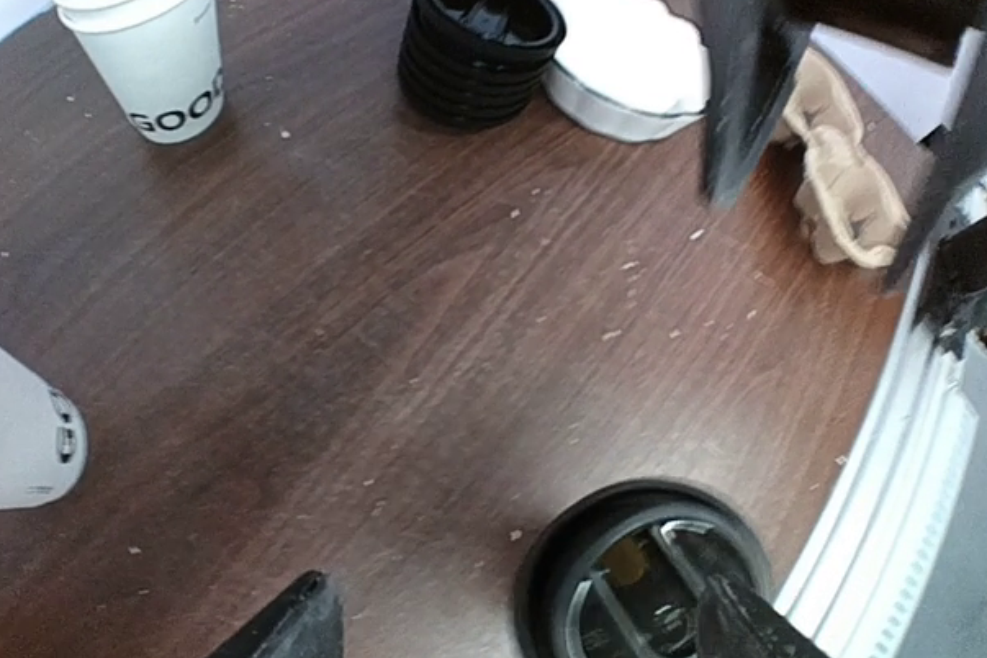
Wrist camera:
which way from the jaws is the scalloped white dish at (626, 76) in the image, right or left? Answer: Right.
If we drive the gripper forward 15 inches, do the fingertips stop short of the point where they'd be even with the paper cup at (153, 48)? Answer: No.
Which direction, right or left, gets the scalloped white dish at (626, 76) over to the paper cup? Answer: Left.
